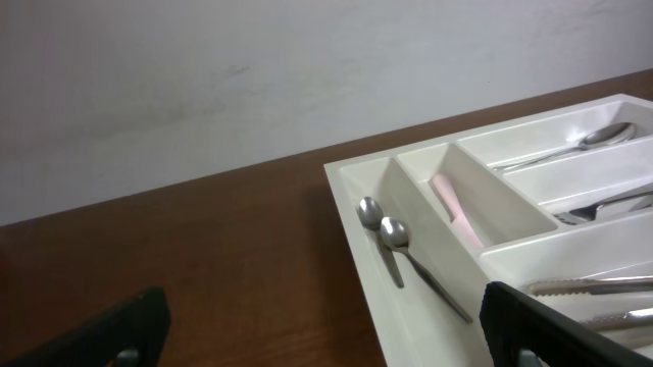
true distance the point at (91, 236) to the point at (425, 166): 0.511 m
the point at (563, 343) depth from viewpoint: 0.064 m
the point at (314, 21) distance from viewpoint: 0.532 m
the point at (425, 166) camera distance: 0.448 m
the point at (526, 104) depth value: 0.628 m
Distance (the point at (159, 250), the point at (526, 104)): 0.677 m
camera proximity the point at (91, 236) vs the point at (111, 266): the point at (111, 266)
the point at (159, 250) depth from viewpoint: 0.437 m
